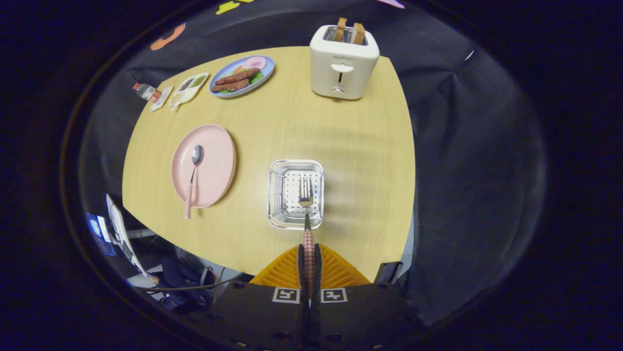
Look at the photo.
Q1. Give me the range from the camera to the surface at (286, 114).
A. 0.323 m
B. 0.697 m
C. 0.474 m
A1. A. 0.323 m

Q2. Guess how far the white toaster seen at (342, 63) is from the lens.
A. 0.312 m
B. 0.196 m
C. 0.123 m
A2. B. 0.196 m

Q3. Find the depth of the surface at (265, 263).
A. 0.651 m
B. 1.002 m
C. 0.423 m
D. 0.274 m
A3. D. 0.274 m

Q4. What's the z-distance of the pink plate seen at (216, 161) from the camera?
A. 0.429 m
B. 0.298 m
A4. B. 0.298 m

Q5. Where along the depth axis is the wooden table seen at (351, 155), counting from the camera?
A. 0.308 m
B. 0.635 m
A5. A. 0.308 m

